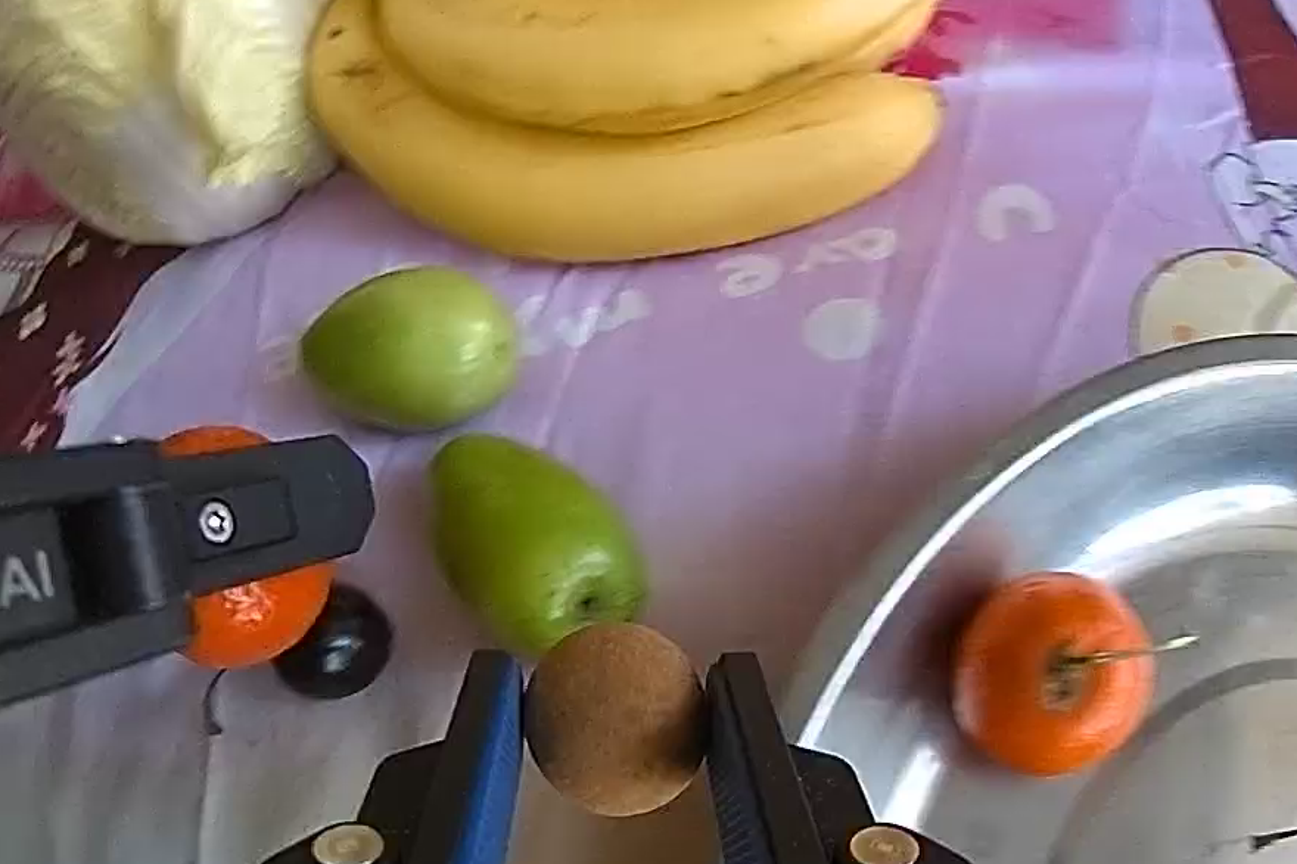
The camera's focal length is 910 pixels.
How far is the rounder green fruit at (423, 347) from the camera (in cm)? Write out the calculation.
Real size ≈ 5.0 cm
Endpoints: (321, 399), (506, 307)
Size in pixels = √((506 − 321)² + (399 − 307)²) = 207 px
Depth = focal length × real size ÷ size in pixels = 910 × 5.0 ÷ 207 = 22.0 cm
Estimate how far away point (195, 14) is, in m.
0.17
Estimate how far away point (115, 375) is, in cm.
25.6
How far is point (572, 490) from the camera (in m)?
0.18
